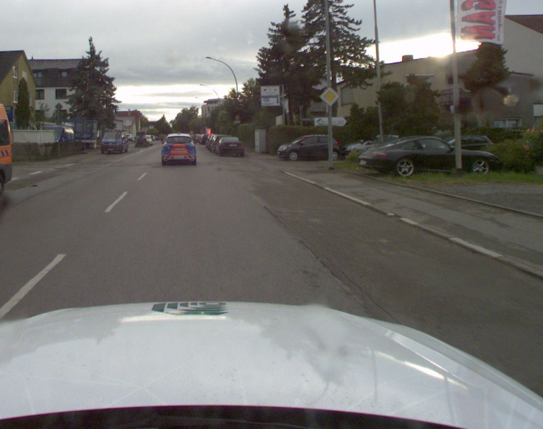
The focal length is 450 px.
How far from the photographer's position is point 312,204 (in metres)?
10.1

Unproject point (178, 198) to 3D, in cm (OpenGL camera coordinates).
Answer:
(-222, 35, -1053)

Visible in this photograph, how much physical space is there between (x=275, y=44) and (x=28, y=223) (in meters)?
34.7

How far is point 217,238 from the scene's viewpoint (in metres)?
6.68

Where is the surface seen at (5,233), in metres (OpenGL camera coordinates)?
(-4.24, -0.36, -6.75)

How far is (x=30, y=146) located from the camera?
2512cm

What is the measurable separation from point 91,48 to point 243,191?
4375 cm

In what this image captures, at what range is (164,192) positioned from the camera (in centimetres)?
1163

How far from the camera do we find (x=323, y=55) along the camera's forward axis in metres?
30.8

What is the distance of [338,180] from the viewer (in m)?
14.8

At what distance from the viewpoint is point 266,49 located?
38.6 metres

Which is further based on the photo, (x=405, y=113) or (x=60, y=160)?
(x=60, y=160)

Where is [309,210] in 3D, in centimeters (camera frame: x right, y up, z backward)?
(66, 10, -939)

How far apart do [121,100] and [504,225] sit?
4757 cm

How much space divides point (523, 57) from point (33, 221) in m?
48.2

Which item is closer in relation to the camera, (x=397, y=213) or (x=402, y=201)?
(x=397, y=213)

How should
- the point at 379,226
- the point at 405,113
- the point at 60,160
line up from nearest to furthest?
the point at 379,226
the point at 405,113
the point at 60,160

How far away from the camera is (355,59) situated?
104 ft

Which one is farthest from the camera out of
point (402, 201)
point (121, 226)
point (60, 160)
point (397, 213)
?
point (60, 160)

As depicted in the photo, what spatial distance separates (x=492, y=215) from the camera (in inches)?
348

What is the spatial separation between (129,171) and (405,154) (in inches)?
404

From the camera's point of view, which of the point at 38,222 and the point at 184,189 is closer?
the point at 38,222

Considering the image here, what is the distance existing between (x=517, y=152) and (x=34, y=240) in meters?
15.7
